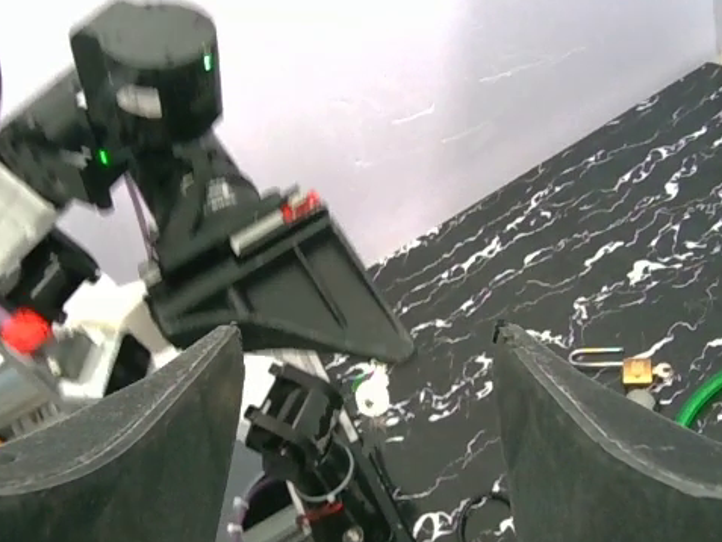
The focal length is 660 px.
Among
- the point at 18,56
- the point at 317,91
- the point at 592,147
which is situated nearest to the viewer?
the point at 18,56

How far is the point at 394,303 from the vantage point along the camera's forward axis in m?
0.83

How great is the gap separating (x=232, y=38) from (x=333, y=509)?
51.3 centimetres

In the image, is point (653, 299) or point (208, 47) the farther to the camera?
point (653, 299)

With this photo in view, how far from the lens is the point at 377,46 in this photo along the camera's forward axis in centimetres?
79.0

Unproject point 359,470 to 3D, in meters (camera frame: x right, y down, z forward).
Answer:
(-0.001, 0.198, 0.661)

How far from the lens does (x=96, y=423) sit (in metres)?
0.09

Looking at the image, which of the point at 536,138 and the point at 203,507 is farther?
the point at 536,138

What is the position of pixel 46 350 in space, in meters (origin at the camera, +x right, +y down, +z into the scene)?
(-0.149, 0.038, 0.315)

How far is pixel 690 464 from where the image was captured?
0.07 metres

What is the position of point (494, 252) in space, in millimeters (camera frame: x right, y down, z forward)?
(168, -24, 823)

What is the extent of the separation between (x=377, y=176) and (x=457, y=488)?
43.1 cm

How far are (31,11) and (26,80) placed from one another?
7.3 cm

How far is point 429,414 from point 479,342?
3.98 inches

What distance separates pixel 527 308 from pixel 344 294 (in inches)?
18.08

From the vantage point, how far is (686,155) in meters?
0.81

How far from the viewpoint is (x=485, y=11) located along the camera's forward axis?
81.0cm

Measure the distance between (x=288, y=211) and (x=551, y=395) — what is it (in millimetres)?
237

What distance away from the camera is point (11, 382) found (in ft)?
3.20

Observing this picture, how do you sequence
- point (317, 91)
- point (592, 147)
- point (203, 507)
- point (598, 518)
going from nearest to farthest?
point (598, 518) < point (203, 507) < point (317, 91) < point (592, 147)

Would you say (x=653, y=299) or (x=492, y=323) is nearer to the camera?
(x=653, y=299)

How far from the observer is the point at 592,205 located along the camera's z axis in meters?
0.81

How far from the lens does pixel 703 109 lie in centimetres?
86.3
